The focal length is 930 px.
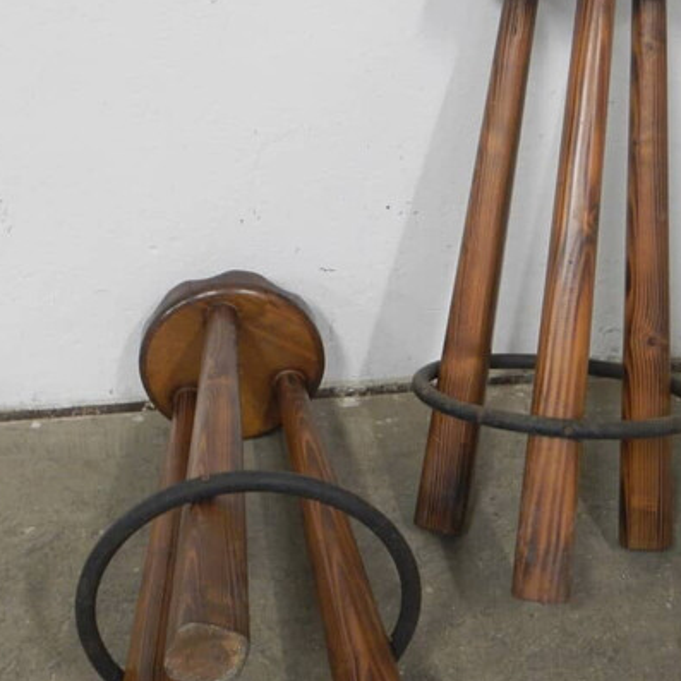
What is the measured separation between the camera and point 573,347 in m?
1.36

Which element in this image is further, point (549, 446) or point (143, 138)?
point (143, 138)

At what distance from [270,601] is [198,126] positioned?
800 millimetres

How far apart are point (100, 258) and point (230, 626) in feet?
3.22

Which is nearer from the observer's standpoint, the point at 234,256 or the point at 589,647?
the point at 589,647

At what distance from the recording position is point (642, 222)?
1466 mm

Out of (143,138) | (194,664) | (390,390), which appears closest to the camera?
(194,664)

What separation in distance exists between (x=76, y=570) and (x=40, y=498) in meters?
0.20

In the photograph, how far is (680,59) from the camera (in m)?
1.62

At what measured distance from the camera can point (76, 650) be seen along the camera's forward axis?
4.31ft

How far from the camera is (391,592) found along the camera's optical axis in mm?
1416

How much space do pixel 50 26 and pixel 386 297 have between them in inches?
29.8

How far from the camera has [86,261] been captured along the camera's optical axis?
1.70 m

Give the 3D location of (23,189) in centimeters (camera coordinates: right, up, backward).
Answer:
(-55, 26, -162)

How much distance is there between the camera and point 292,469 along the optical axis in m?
1.54

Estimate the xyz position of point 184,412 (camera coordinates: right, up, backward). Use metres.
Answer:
(-0.27, -0.12, -1.57)

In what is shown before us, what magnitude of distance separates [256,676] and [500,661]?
1.12 ft

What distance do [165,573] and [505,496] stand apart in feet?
2.16

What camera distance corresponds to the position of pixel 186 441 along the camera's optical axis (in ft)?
4.77

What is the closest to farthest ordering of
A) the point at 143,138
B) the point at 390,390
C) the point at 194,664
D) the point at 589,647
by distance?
the point at 194,664
the point at 589,647
the point at 143,138
the point at 390,390

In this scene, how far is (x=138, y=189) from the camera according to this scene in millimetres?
1642

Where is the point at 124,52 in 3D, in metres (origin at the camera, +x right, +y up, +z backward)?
(-0.35, 0.47, -1.53)
